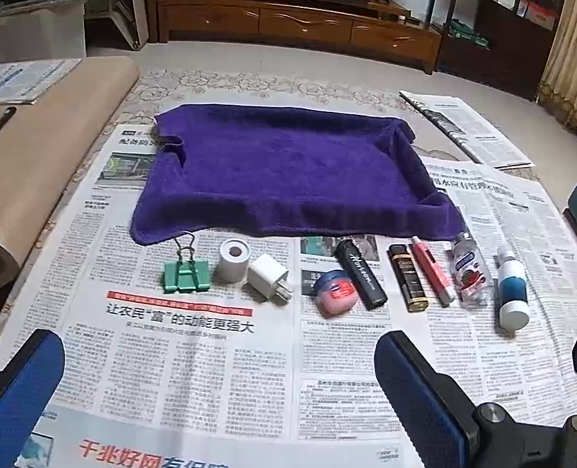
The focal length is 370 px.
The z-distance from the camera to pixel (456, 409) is 8 centimetres.
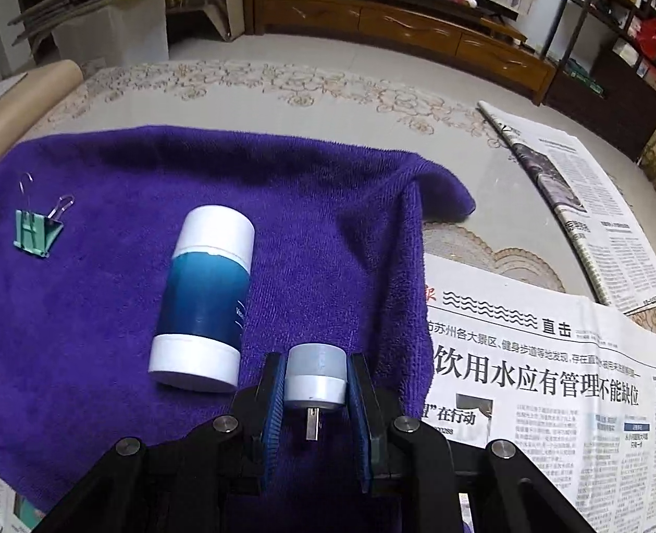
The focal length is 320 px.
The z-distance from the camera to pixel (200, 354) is 10 centimetres.
